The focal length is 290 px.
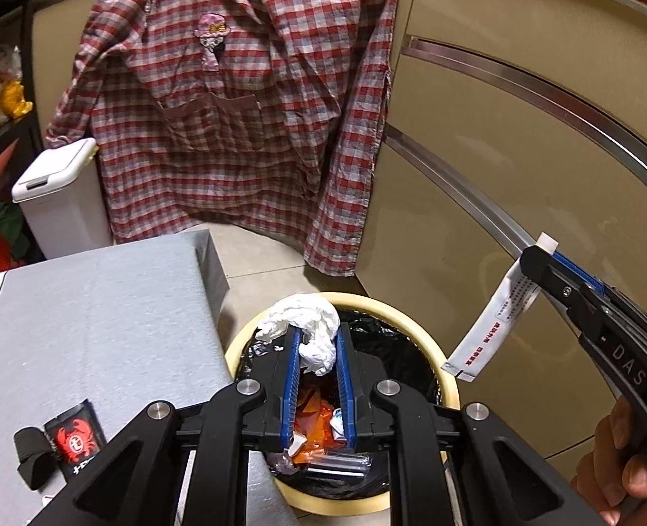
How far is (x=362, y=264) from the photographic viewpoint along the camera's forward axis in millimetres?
647

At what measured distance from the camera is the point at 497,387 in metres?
0.340

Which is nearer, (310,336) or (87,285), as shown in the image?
(310,336)

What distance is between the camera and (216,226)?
876 mm

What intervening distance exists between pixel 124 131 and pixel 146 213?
10.02 inches

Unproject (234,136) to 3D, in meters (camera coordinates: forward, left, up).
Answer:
(0.664, 0.223, 0.317)

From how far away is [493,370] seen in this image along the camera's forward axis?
347mm

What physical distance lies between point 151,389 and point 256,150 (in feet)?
2.033

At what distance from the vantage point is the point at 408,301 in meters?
0.515

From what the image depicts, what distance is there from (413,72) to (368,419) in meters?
0.489

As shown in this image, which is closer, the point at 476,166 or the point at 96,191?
the point at 476,166

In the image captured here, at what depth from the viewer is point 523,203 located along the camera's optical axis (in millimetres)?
277

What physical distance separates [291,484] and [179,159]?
80.6cm

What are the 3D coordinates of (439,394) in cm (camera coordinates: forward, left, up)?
(31.7, -14.3, -16.2)

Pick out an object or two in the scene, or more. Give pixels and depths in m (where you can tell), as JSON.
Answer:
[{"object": "white lidded box-shaped bin", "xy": [58, 198]}, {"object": "rolled black strip", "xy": [34, 457]}, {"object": "crumpled white tissue", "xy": [307, 329], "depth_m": 0.119}, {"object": "trash bin", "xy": [448, 391], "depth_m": 0.307}, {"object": "red-and-grey checked shirt", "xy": [243, 105], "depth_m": 0.571}, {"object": "grey-topped table", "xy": [96, 310], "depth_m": 0.266}]

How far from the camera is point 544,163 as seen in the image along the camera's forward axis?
23.9 cm

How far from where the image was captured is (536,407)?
272mm

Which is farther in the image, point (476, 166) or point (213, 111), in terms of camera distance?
point (213, 111)
